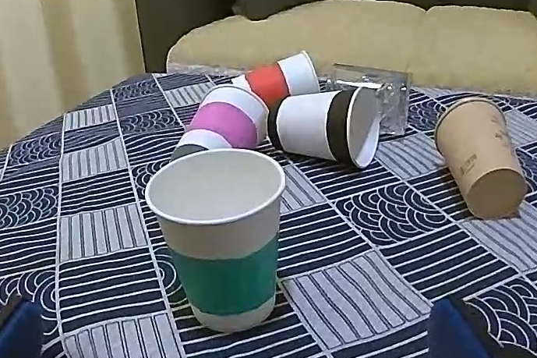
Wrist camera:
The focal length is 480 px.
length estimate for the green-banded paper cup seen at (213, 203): 105 millimeters
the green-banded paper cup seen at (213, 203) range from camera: 255 millimeters
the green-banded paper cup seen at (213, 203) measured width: 60 millimeters
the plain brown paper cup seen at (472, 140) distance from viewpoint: 343 millimeters
